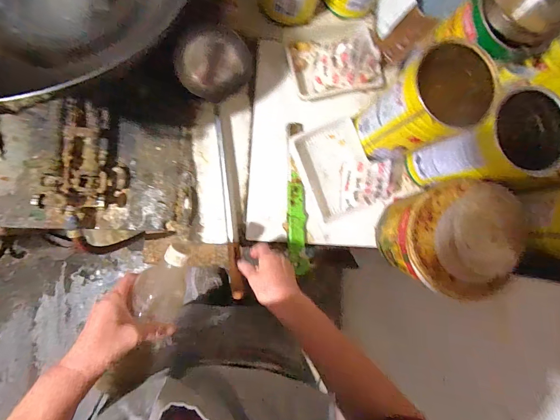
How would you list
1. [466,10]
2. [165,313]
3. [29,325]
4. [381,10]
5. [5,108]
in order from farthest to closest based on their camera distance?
[29,325] → [381,10] → [466,10] → [165,313] → [5,108]

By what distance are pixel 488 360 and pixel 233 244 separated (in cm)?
49.7

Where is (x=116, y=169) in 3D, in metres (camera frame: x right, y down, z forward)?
(-0.298, -0.075, 0.537)

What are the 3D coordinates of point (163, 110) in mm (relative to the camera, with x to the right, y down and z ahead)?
(-242, -209, 609)

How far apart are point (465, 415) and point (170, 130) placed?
2.537ft

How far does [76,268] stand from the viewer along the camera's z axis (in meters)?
1.108

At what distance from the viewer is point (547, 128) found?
1.410ft

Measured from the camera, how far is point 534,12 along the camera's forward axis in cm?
41.3

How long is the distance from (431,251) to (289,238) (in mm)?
247

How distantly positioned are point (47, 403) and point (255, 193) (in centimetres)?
41.0

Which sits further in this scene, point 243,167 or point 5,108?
point 243,167

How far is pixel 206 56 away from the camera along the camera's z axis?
514 millimetres

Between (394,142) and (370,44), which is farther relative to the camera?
(370,44)

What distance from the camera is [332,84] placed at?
58.1cm

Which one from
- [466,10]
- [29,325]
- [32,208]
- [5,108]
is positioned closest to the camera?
[5,108]

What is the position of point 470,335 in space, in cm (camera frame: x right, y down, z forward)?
(36.0, 23.7, 55.4)

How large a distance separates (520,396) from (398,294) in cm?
30.3

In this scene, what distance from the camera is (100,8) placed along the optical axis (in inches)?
18.97

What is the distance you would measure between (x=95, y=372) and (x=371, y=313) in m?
0.667

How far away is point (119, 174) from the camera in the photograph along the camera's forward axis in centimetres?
54.0

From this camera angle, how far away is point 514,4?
0.425 m

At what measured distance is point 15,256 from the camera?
1.064 m

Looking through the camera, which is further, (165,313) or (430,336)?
(430,336)
